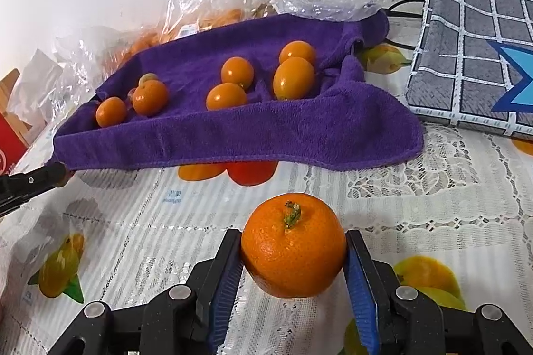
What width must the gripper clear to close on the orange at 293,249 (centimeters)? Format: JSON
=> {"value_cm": 4.0}
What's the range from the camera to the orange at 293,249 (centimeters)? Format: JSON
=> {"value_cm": 9.9}
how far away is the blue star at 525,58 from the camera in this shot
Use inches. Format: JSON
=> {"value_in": 7.1}
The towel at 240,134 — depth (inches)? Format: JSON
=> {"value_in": 7.6}
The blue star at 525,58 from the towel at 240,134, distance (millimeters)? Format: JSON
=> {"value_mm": 247}
